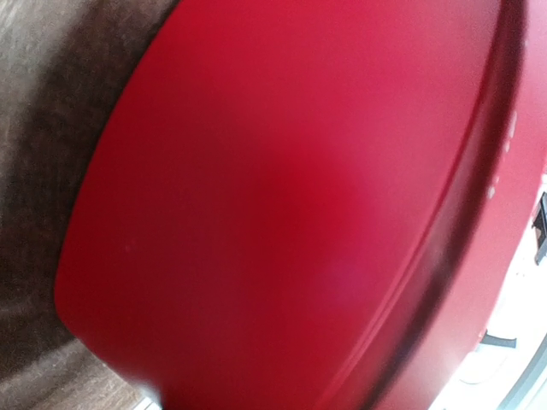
Operator: Please report the distance between the lens and point (x=115, y=376). Use inches. No need to be exact.
Robot: About 3 inches.
Operator: Estimate how far point (x=367, y=99) lies from point (x=365, y=302) in the physical scene. Use inches. No need to be exact.
Robot: About 1 inch.
Operator: How far from point (x=311, y=278) is point (x=115, y=376)? Use inches. No need to be exact.
Robot: About 3 inches.
Operator: does point (x=402, y=165) exceed 3 inches in distance from the camera
Write 1 for yes and 0 for no.
Robot: 0
